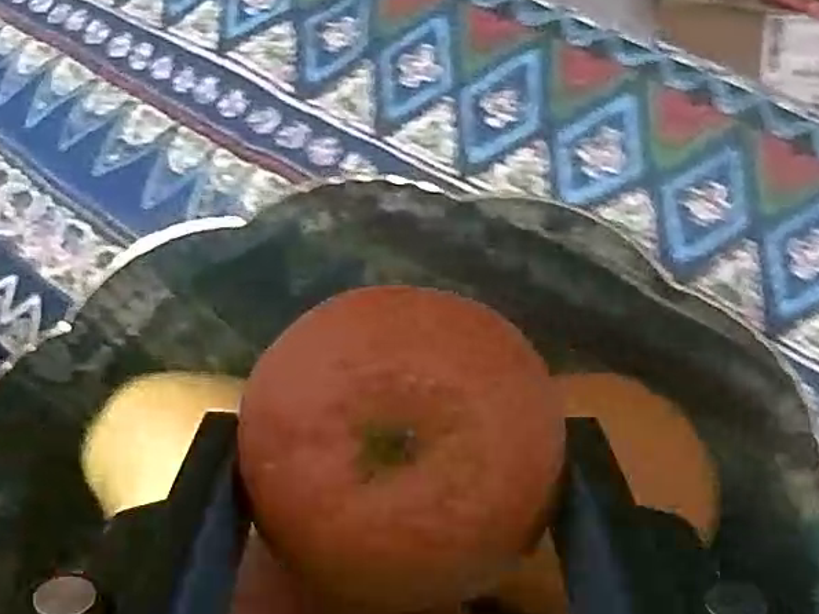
1. Tell me the width of the small round orange fruit seen at (x=399, y=441) in the real world. Use a full sentence.
The small round orange fruit seen at (x=399, y=441) is approximately 0.040 m in width.
2. Compute the norm of the vector from the small round orange fruit seen at (x=399, y=441) to the blue patterned cloth seen at (x=101, y=55). Use a full sentence.
Measured point to point, the small round orange fruit seen at (x=399, y=441) and the blue patterned cloth seen at (x=101, y=55) are 0.286 m apart.
3. Seen from the camera, which is farther off, the blue patterned cloth or the small round orange fruit seen at (x=399, y=441)? Use a full sentence.
Out of the blue patterned cloth and the small round orange fruit seen at (x=399, y=441), the one further from the camera is the blue patterned cloth.
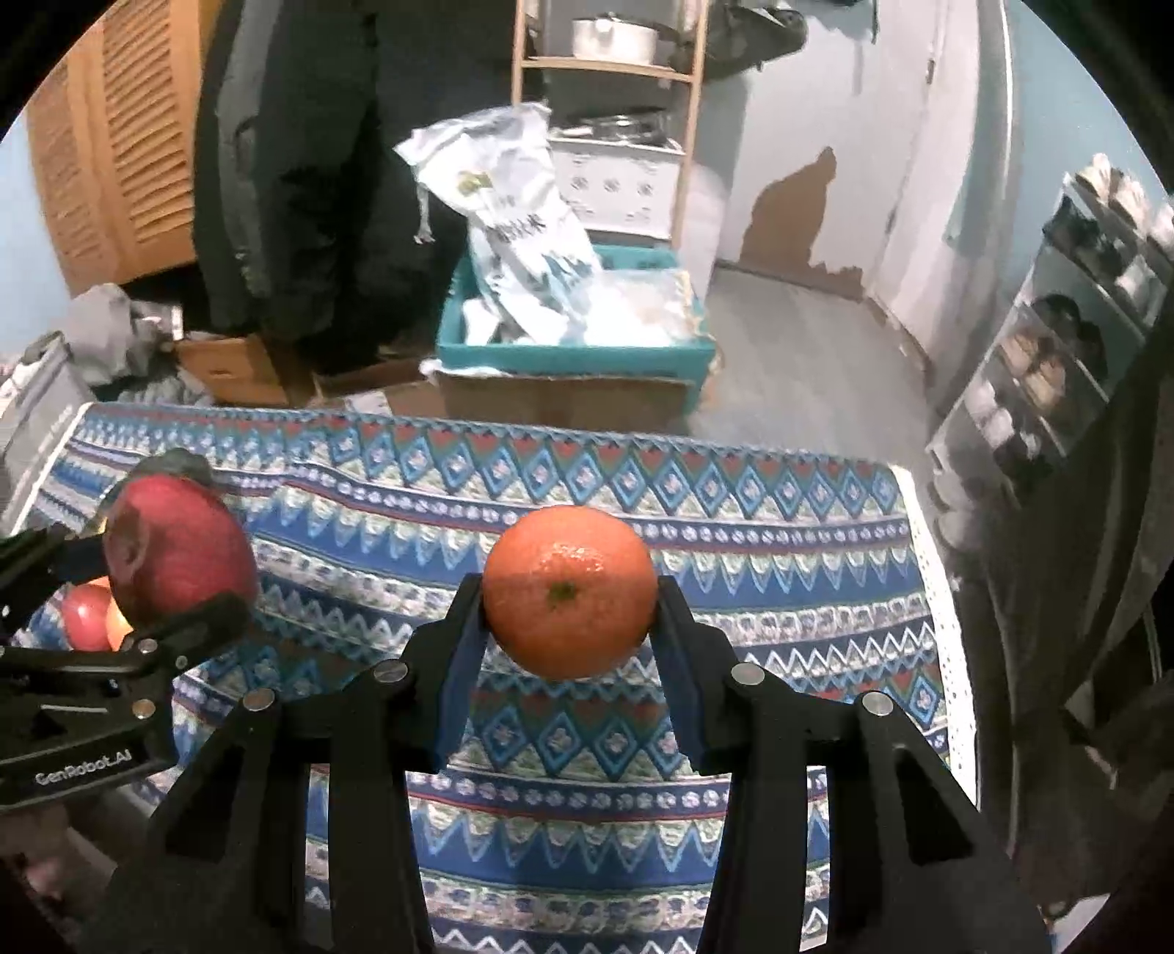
4. Compute the norm of the vector from the blue patterned cloth seen at (x=569, y=829) to the small round orange fruit seen at (x=569, y=581). Use a full sentence.
Measured point to point, the blue patterned cloth seen at (x=569, y=829) and the small round orange fruit seen at (x=569, y=581) are 0.230 m apart.
5. Seen from the camera, which is farther off, the small round orange fruit seen at (x=569, y=581) or the blue patterned cloth? Use a full sentence.
Out of the small round orange fruit seen at (x=569, y=581) and the blue patterned cloth, the one further from the camera is the blue patterned cloth.
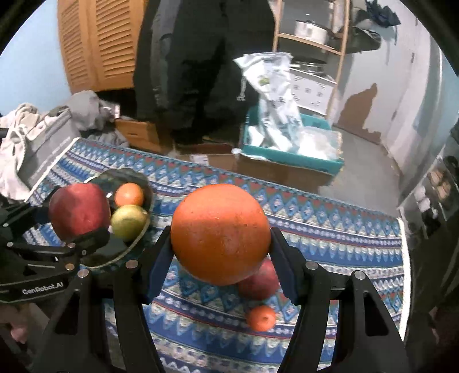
6. Compute the norm of the vector from the large orange seen at (x=220, y=236) to the teal box seen at (x=332, y=167). Use a full sentence.
Measured point to point, the large orange seen at (x=220, y=236) and the teal box seen at (x=332, y=167) are 0.554 m apart.
7. Seen from the camera, which is farther off, the red apple seen at (x=79, y=207) or the teal box? Use a full sentence.
Out of the red apple seen at (x=79, y=207) and the teal box, the one further from the camera is the teal box.
